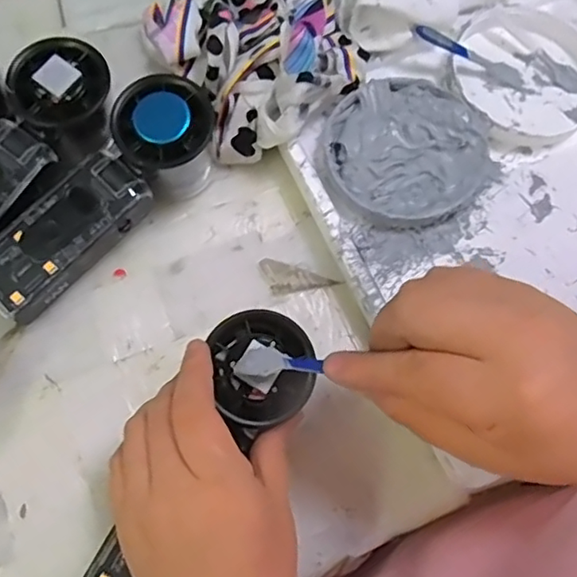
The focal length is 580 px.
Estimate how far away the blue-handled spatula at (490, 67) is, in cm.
38.5
